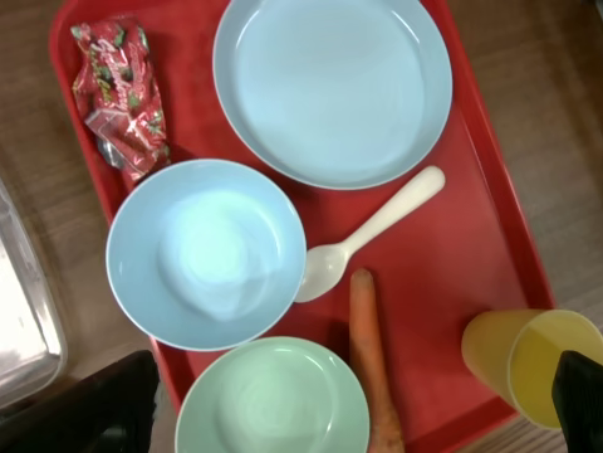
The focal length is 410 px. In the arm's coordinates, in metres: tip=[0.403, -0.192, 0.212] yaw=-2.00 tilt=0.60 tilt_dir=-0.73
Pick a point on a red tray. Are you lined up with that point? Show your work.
Red tray: at (452, 262)
Going straight down, the gripper lands at: (299, 305)
Offset right in the image: about 0.125 m
Offset up in the image: about 0.034 m
Image right, in the arm's axes = (cos(yaw), sin(yaw)) = (cos(-2.00), sin(-2.00)) = (-0.416, -0.909)
Image up, in the arm's axes = (-sin(yaw), cos(yaw)) = (0.909, -0.416)
Move = offset right * image right + offset up * image up = 0.125 * (-0.416, -0.909) + 0.034 * (0.909, -0.416) = (-0.021, -0.128) m
New position = tip + move = (0.403, -0.192) + (-0.021, -0.128) = (0.382, -0.320) m
Length of the move = sqrt((-0.021)^2 + (-0.128)^2) = 0.130 m
Lined up (within 0.02 m)? 0.130 >= 0.02, so no
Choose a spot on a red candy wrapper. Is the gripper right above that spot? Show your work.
Red candy wrapper: at (117, 98)
Going straight down, the gripper lands at: (299, 305)
Offset right in the image: about -0.129 m
Offset up in the image: about 0.141 m
Image right, in the arm's axes = (cos(yaw), sin(yaw)) = (cos(-2.00), sin(-2.00)) = (-0.416, -0.909)
Image up, in the arm's axes = (-sin(yaw), cos(yaw)) = (0.909, -0.416)
Move = offset right * image right + offset up * image up = -0.129 * (-0.416, -0.909) + 0.141 * (0.909, -0.416) = (0.182, 0.059) m
New position = tip + move = (0.403, -0.192) + (0.182, 0.059) = (0.585, -0.133) m
Length of the move = sqrt(0.182^2 + 0.059^2) = 0.191 m
Lined up (within 0.02 m)? 0.191 >= 0.02, so no
